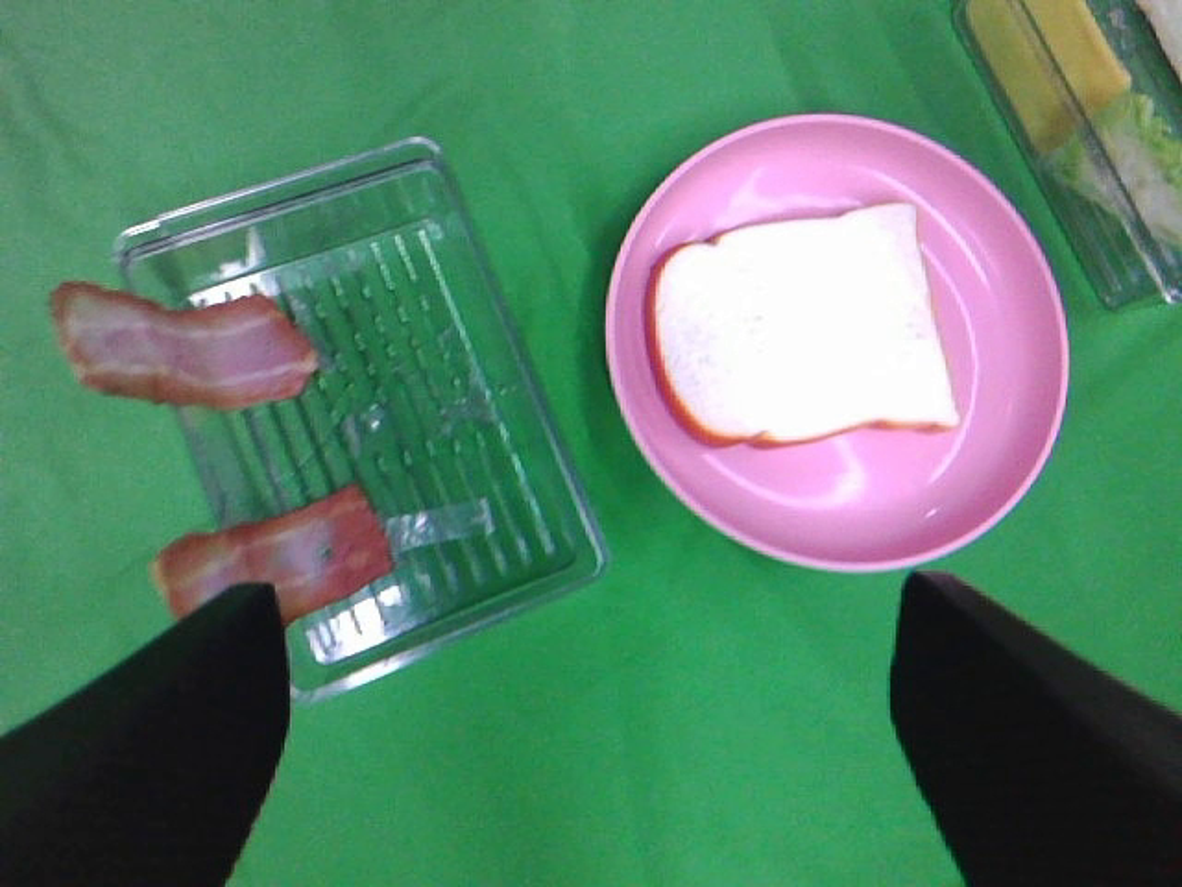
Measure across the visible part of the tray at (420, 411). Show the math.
True size ≈ 20.4 cm
Edge pixels: (264, 184), (454, 637)
Size in the image = sqrt((454 - 264)^2 + (637 - 184)^2) = 491 px
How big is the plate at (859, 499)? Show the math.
True size ≈ 20.9 cm
Edge pixels: (606, 342), (1066, 342)
Size in the image = 1066 - 606 = 460 px
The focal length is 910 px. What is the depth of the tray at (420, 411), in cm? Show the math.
Distance = focal length * true size / size in the image = 910 * 20.4 / 491 = 37.8 cm
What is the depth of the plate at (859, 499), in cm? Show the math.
Distance = focal length * true size / size in the image = 910 * 20.9 / 460 = 41.3 cm
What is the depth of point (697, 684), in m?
0.404
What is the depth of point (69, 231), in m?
0.396
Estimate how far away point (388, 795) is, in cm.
38.2
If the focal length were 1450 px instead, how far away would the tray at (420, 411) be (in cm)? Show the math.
Distance = focal length * true size / size in the image = 1450 * 20.4 / 491 = 60.2 cm
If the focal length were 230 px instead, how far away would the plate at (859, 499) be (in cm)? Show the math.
Distance = focal length * true size / size in the image = 230 * 20.9 / 460 = 10.4 cm
